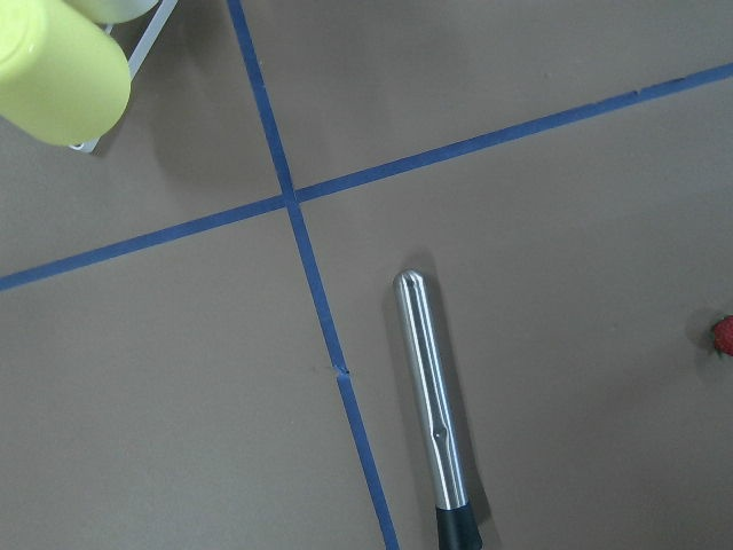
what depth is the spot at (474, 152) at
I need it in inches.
15.5
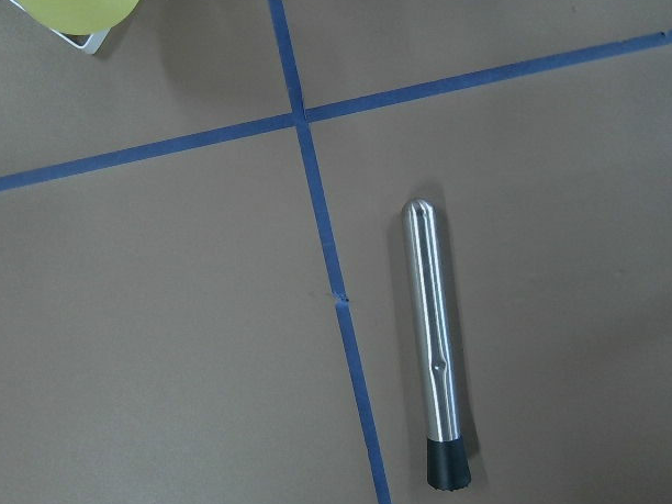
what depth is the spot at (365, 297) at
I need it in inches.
14.9
